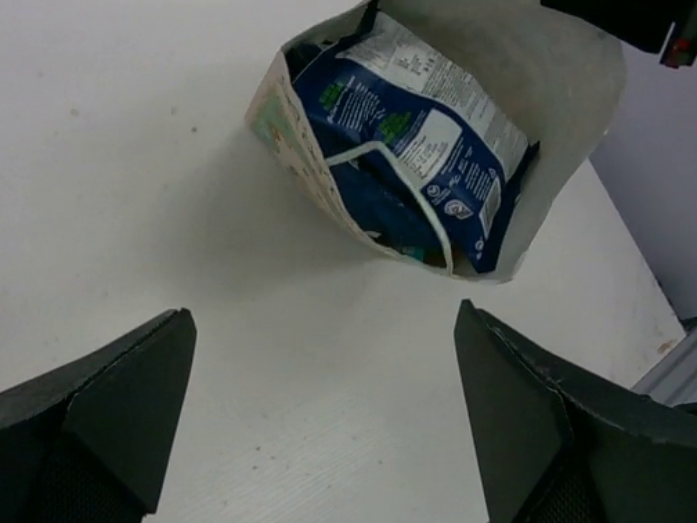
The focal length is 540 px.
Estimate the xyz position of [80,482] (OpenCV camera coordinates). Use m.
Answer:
(-0.044, 0.036, 0.088)

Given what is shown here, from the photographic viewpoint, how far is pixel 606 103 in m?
0.352

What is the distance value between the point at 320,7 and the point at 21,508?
0.675 metres

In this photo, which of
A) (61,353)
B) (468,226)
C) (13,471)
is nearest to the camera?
(13,471)

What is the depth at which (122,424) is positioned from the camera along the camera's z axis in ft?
0.340

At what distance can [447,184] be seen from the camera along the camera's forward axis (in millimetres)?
347

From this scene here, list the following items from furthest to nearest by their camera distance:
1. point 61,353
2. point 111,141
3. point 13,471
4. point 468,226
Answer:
point 111,141 > point 61,353 > point 468,226 > point 13,471

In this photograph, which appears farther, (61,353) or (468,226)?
(61,353)

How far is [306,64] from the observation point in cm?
35.0

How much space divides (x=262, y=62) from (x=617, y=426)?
594mm

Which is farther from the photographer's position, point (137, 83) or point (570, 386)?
point (137, 83)

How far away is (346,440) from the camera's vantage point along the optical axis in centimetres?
51.5

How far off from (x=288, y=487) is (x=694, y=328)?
644 millimetres

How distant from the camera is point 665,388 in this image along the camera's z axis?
711 mm

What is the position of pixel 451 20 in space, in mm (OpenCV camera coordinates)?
(74, -174, 385)

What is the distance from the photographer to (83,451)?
0.292 feet

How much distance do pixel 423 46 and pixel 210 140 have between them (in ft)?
0.847

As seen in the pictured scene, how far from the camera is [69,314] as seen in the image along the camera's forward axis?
44.4 centimetres

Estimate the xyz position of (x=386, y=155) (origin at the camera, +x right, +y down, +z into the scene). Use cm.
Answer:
(2.4, -6.6, 33.7)

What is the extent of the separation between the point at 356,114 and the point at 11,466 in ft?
0.977

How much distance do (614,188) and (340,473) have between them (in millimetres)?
623

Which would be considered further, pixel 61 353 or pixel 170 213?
pixel 170 213

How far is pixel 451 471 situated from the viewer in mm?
554
